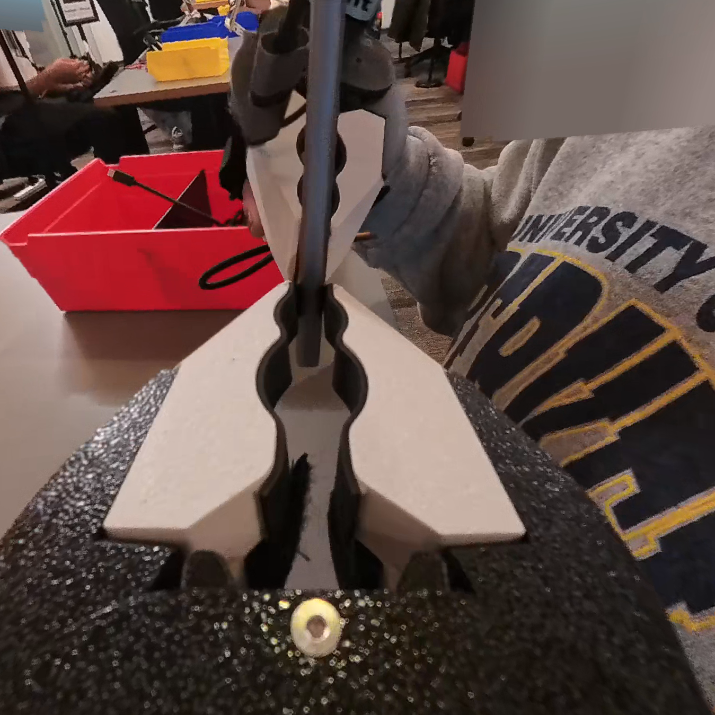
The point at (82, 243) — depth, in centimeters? 37.1 centimeters.
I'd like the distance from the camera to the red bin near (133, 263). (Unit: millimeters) 391 millimeters.
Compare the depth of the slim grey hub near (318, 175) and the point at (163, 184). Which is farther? The point at (163, 184).
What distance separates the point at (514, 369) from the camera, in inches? 9.4 inches.
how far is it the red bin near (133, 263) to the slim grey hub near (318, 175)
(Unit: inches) 13.5 inches.
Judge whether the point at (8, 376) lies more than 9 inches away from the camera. Yes.
